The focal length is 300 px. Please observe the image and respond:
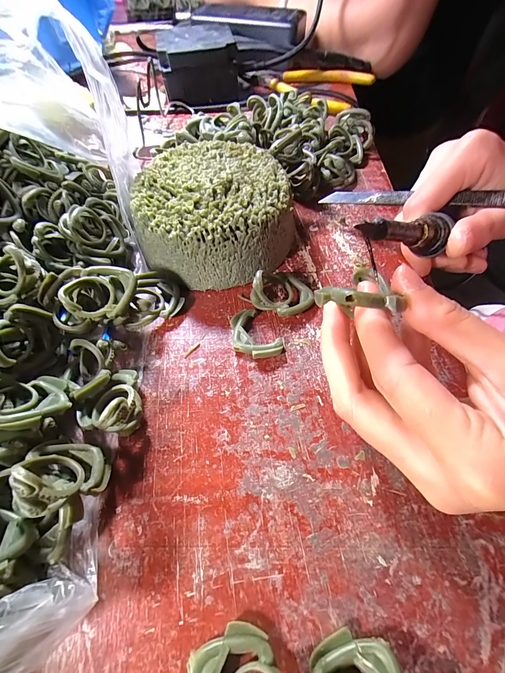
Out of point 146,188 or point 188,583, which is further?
point 146,188

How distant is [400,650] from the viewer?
0.352 ft

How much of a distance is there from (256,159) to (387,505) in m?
0.214

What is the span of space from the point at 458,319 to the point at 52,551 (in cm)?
17.8

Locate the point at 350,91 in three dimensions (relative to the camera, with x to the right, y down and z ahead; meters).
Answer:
(0.116, -0.291, 0.354)

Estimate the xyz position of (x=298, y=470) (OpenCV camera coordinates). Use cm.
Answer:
(2.1, 6.3, 14.0)

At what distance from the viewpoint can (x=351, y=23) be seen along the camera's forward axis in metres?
0.342

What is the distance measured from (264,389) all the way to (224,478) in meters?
0.048

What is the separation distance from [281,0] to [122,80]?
0.741 feet

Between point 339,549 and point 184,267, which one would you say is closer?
point 339,549

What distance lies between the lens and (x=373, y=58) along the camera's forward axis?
0.352 meters

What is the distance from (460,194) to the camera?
171mm

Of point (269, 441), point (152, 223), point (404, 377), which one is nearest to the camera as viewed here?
point (404, 377)

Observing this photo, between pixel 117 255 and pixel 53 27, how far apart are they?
13.2 cm

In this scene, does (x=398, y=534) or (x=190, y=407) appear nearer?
(x=398, y=534)

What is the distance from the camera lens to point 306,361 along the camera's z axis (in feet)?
0.555

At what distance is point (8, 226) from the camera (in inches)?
7.37

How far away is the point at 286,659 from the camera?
10.8 cm

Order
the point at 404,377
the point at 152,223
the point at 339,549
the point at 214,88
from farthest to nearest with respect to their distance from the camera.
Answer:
the point at 214,88 → the point at 152,223 → the point at 339,549 → the point at 404,377

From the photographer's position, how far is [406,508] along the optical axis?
130mm

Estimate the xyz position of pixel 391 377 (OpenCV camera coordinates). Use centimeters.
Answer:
(4.8, 1.4, 10.3)

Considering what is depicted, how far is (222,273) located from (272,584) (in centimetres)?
15.7

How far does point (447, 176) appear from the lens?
0.539ft
